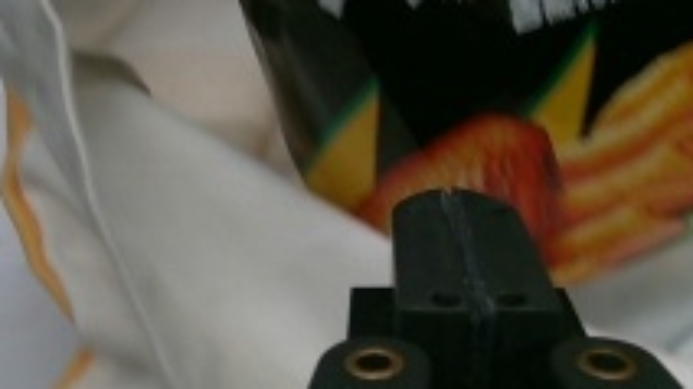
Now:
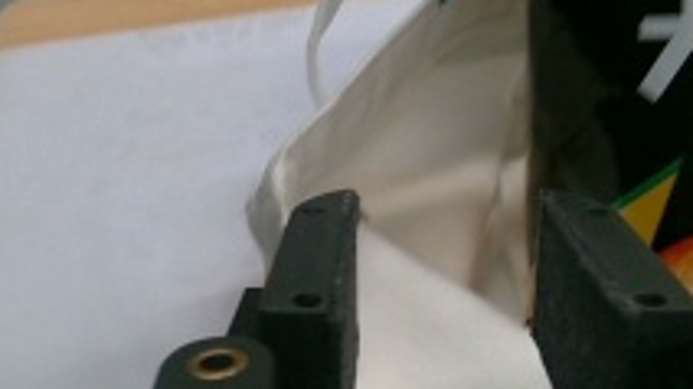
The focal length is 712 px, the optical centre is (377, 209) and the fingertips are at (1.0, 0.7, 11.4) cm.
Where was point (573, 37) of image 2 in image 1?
out of view
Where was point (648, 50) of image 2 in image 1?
out of view
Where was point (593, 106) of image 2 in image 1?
[286, 25]
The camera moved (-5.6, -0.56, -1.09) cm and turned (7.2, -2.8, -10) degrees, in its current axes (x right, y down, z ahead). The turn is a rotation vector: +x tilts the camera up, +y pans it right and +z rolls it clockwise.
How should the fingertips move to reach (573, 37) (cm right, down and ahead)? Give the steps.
Match in image 1: out of view, so can't triangulate
Depth ≈ 16.2 cm
Right of the camera = (x − centre x) × depth / focal length = (573 − 377) × 16.2 / 712 = 4.5 cm
Down from the camera = (y − centre y) × depth / focal length = (37 − 209) × 16.2 / 712 = -3.9 cm
From the fingertips = (right, down, depth) − fingertips = (4.5, -3.9, 16.2) − (1.0, 0.7, 11.4) = (3.5, -4.6, 4.8) cm
Between the fingers? no
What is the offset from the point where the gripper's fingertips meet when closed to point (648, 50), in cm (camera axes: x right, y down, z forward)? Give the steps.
Match in image 1: out of view, so can't triangulate
Depth ≈ 15.3 cm
Right of the camera = (x − centre x) × depth / focal length = (648 − 377) × 15.3 / 712 = 5.8 cm
Down from the camera = (y − centre y) × depth / focal length = (50 − 209) × 15.3 / 712 = -3.4 cm
From the fingertips = (right, down, depth) − fingertips = (5.8, -3.4, 15.3) − (1.0, 0.7, 11.4) = (4.8, -4.1, 3.9) cm
Between the fingers? no
